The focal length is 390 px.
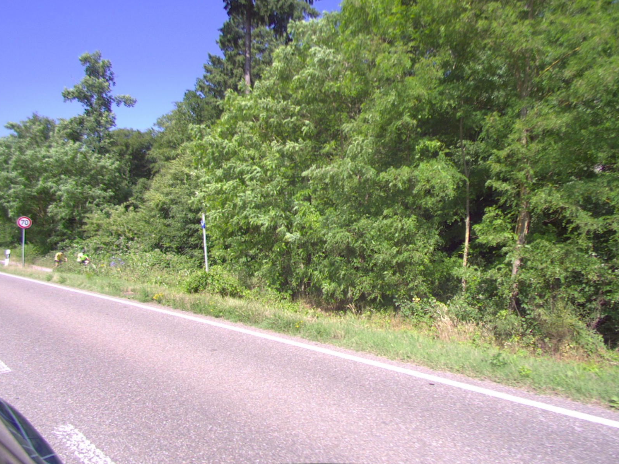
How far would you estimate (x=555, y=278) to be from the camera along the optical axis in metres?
7.20

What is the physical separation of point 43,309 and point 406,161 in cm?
876

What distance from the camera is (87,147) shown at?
43.8 metres

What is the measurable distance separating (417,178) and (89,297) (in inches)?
345

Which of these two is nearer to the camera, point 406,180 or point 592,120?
point 592,120

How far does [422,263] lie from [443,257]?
0.87m

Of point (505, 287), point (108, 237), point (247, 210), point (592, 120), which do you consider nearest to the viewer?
point (592, 120)

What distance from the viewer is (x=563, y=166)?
7079 mm

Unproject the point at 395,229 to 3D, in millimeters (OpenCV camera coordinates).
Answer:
(2062, -67, 9131)

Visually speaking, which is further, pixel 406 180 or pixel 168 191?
pixel 168 191

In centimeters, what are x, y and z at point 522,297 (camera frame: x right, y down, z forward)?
(449, 134, 795)

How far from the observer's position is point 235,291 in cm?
1076

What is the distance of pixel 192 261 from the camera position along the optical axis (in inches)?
981

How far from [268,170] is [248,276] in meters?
4.24

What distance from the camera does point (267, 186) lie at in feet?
37.9

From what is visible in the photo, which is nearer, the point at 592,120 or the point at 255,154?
the point at 592,120

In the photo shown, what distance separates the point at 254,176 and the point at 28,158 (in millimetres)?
32874

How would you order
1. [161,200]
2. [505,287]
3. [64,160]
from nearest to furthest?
1. [505,287]
2. [161,200]
3. [64,160]

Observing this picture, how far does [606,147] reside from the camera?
7019 mm

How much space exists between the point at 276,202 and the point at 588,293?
26.0ft

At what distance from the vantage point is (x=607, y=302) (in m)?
7.52

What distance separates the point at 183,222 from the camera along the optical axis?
2605 cm

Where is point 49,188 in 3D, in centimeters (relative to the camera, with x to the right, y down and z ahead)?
(-2196, -362, 3348)
